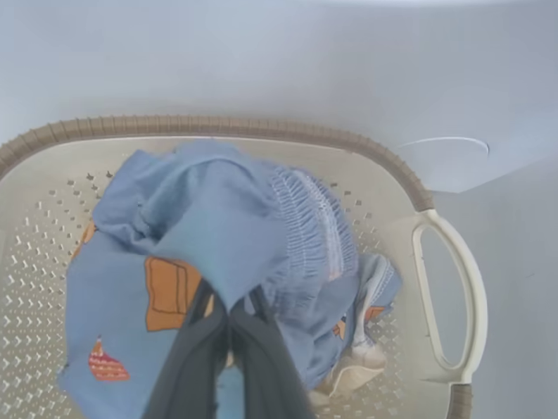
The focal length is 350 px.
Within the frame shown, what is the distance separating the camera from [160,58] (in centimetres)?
17.3

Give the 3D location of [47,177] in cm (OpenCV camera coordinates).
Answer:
(-14.0, -1.9, 19.6)

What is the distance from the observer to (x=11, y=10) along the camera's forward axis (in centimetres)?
13.5

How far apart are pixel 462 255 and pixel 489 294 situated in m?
0.223

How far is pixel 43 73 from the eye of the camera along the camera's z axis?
0.177 meters

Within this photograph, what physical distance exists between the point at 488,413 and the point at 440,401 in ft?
0.658

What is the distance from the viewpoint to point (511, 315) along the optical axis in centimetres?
40.4

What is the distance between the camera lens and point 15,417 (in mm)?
179

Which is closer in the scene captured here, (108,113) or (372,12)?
(372,12)

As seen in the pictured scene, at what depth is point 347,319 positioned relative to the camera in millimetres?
231

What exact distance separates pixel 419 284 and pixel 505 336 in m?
0.221

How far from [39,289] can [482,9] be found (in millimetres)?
293

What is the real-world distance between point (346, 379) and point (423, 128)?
0.184 m

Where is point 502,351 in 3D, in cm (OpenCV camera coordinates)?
(23.3, 14.8, 38.9)

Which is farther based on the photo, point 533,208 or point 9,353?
point 533,208

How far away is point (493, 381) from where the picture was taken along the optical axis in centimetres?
37.7

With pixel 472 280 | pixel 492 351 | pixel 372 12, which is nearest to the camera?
pixel 372 12

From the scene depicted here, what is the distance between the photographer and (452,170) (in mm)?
360

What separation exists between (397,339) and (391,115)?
15.6cm

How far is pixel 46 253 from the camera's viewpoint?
8.82 inches

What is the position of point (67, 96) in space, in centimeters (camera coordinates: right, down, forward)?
(-12.8, -6.9, 19.8)

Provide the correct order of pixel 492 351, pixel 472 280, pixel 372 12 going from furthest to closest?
pixel 492 351 → pixel 472 280 → pixel 372 12

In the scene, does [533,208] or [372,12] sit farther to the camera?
[533,208]
